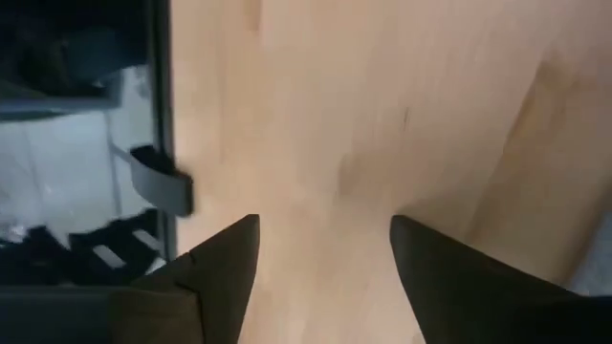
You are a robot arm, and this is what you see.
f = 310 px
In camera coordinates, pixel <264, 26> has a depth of 11 cm.
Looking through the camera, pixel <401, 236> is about 10 cm away.
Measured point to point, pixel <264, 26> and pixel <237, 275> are 9 cm apart.
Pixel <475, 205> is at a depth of 9 cm.
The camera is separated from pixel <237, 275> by 8 cm.
